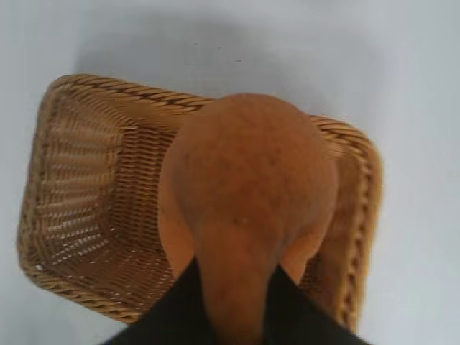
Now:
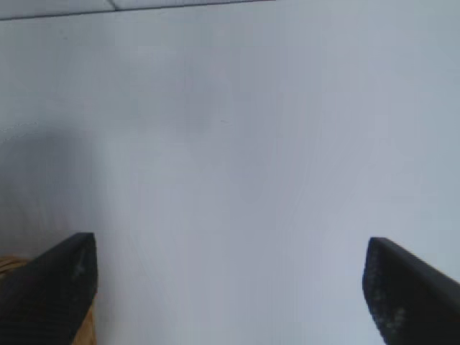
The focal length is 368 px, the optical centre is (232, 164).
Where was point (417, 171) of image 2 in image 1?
out of view
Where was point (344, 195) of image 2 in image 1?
out of view
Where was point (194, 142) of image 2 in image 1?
out of view
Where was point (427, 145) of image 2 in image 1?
out of view
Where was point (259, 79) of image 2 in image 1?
out of view
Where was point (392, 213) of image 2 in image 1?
out of view
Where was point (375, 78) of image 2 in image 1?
out of view
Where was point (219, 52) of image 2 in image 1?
out of view
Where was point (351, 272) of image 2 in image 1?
out of view
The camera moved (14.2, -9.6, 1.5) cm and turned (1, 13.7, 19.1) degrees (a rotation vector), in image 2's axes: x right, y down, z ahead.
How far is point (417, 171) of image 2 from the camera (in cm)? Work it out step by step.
In image 1: out of view, so can't triangulate
Depth: about 32.1 cm
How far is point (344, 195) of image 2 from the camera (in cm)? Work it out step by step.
In image 1: out of view, so can't triangulate
Depth: about 32.3 cm
